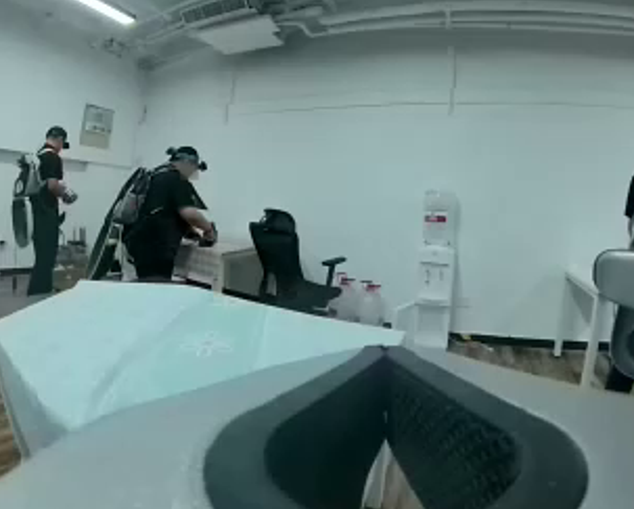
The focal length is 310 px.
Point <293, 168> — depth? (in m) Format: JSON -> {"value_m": 3.15}
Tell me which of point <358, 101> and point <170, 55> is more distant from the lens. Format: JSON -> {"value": "point <170, 55>"}
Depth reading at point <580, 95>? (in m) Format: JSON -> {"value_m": 1.88}
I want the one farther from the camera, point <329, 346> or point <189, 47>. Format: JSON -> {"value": "point <189, 47>"}
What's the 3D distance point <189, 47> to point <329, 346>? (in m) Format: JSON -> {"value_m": 4.41}
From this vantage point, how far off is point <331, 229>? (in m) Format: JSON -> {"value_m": 3.02}
